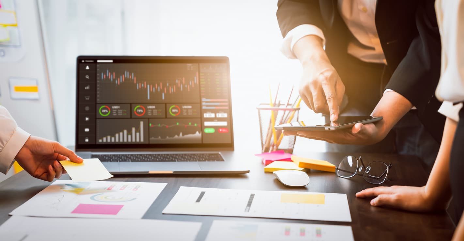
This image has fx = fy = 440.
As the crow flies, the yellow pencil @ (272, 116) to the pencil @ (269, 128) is 3.4 cm.
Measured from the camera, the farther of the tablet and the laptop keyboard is the laptop keyboard.
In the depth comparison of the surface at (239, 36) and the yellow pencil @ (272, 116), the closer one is the yellow pencil @ (272, 116).
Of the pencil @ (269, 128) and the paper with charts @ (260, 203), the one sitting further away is the pencil.
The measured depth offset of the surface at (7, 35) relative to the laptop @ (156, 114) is 38.2 cm.
